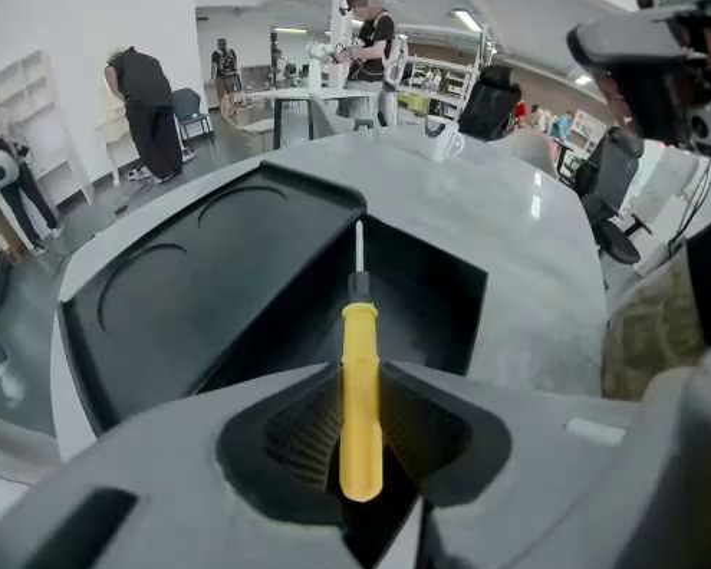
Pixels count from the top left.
<question>How far is pixel (204, 359) from where the picture was taken?</question>
<answer>About 4.0 inches</answer>
<question>For this image, is pixel (512, 177) less than 31 inches away from the camera? (yes/no)</question>
<answer>Yes</answer>
<question>Estimate how far from the lens pixel (342, 240) is.</question>
<answer>About 6.9 inches</answer>
<question>Length of the straight line joining pixel (414, 239) and pixel (364, 115)?</question>
<answer>About 69.0 inches</answer>
<question>In this picture, how far from the camera is pixel (364, 283)?</question>
<answer>About 4.9 inches</answer>
